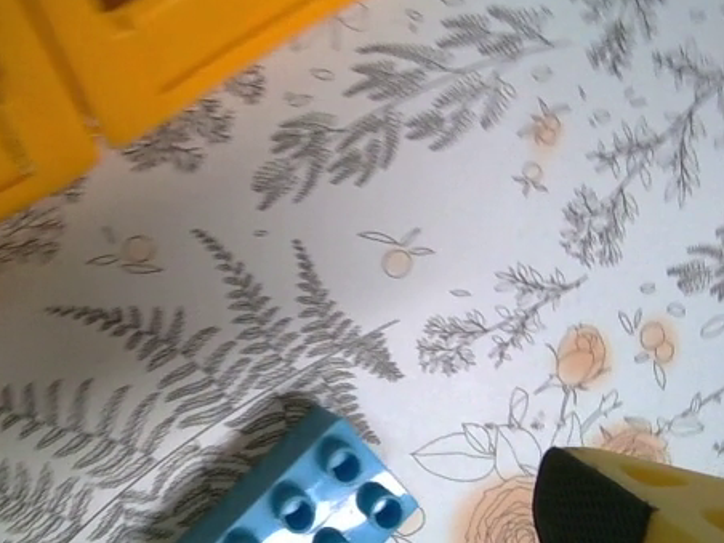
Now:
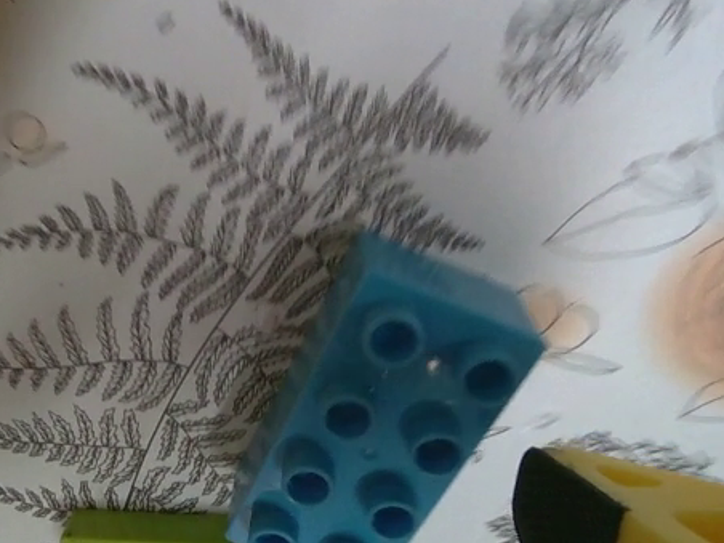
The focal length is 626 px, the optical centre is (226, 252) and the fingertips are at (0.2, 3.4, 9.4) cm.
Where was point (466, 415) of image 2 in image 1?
[365, 541]
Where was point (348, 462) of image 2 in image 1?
out of view
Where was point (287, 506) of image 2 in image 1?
out of view
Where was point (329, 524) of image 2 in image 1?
out of view
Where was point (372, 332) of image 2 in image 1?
[331, 459]
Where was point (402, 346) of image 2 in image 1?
[348, 473]
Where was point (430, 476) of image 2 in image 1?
out of view
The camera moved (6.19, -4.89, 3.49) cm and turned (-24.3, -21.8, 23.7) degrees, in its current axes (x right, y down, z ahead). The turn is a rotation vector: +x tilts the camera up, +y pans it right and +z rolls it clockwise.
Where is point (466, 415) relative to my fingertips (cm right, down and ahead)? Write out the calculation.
In image 1: (365, 541)
Lens distortion: small
With the camera's turn undone = (365, 541) rotated by (24.3, 21.8, -23.7) degrees = (692, 148)
Disparity in y = 148 − 415 = -267 px
Pixels from centre = 148 − 252 = -104 px
Depth = (focal length × move down − pixels from centre × move ahead) / disparity = (626 × (-4.89) − (-104) × 3.49) / (-267) = (-3061.14 − (-362.96)) / (-267) = -2698.18 / (-267) = 10.1 cm
Right of the camera = (x − centre x) × depth / focal length = (466 − 226) × 10.1 / 626 = 3.9 cm
Down from the camera = (y − centre y) × depth / focal length = (415 − 252) × 10.1 / 626 = 2.6 cm
From the fingertips = (right, down, depth) − fingertips = (3.9, 2.6, 10.1) − (0.2, 3.4, 9.4) = (3.7, -0.8, 0.7) cm
Between the fingers? maybe
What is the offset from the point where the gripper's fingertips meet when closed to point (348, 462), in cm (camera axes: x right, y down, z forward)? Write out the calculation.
In image 1: out of view, so can't triangulate
Estimated depth ≈ 11.0 cm
Right of the camera = (x − centre x) × depth / focal length = (348 − 226) × 11.0 / 626 = 2.1 cm
Down from the camera = (y − centre y) × depth / focal length = (462 − 252) × 11.0 / 626 = 3.7 cm
From the fingertips = (right, down, depth) − fingertips = (2.1, 3.7, 11.0) − (0.2, 3.4, 9.4) = (1.9, 0.3, 1.6) cm
Between the fingers? maybe
